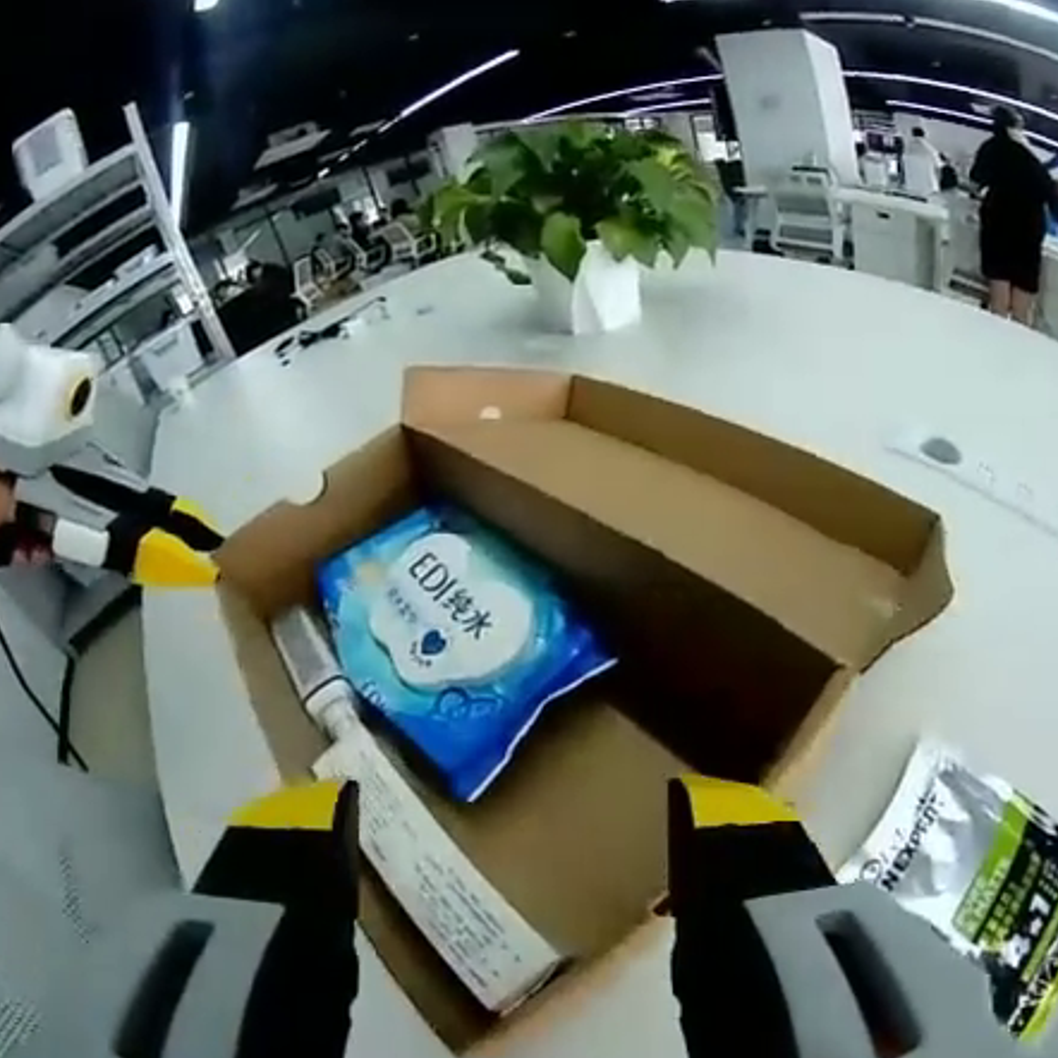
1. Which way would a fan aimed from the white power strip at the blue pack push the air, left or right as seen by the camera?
left
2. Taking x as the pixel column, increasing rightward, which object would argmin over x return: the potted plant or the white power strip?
the potted plant
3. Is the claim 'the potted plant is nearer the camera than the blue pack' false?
yes
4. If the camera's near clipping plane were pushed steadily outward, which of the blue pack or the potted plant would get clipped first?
the blue pack
